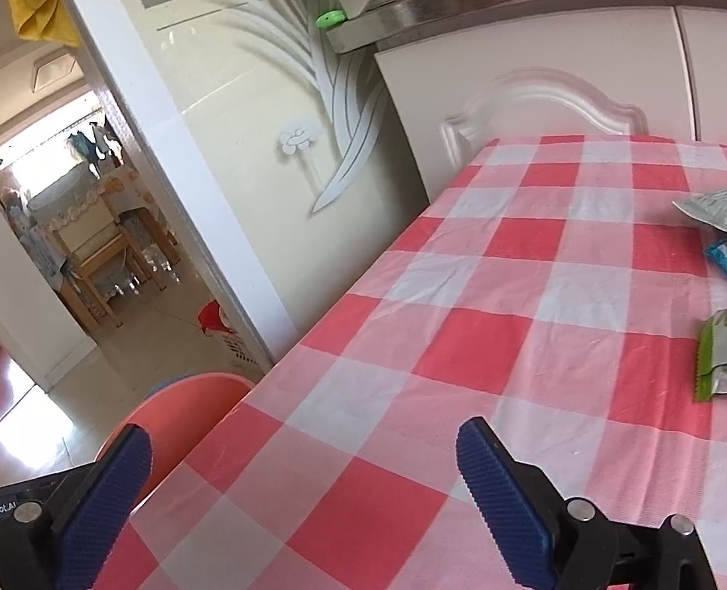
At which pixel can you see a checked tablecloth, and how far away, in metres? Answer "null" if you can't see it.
(475,346), 0.225 m
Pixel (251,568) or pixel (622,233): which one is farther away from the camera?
pixel (622,233)
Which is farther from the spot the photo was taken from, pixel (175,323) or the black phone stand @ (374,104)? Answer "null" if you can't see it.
null
